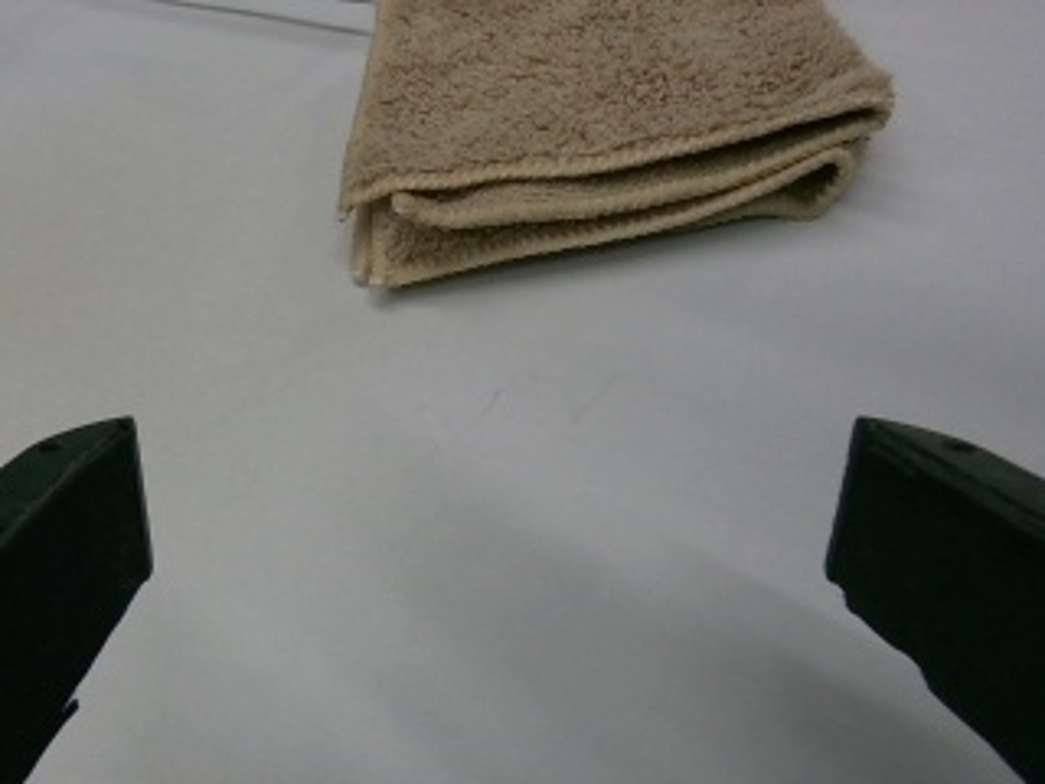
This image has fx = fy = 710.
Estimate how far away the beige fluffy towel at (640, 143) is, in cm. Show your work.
Physical size ≈ 12.4 cm
Opposite edges: (351, 143), (860, 143)
Size in the image = 860 - 351 = 509 px
Depth = focal length * physical size / size in the image = 710 * 12.4 / 509 = 17.3 cm
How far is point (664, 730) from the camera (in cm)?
11.1
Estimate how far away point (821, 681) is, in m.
0.110
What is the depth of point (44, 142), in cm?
29.7
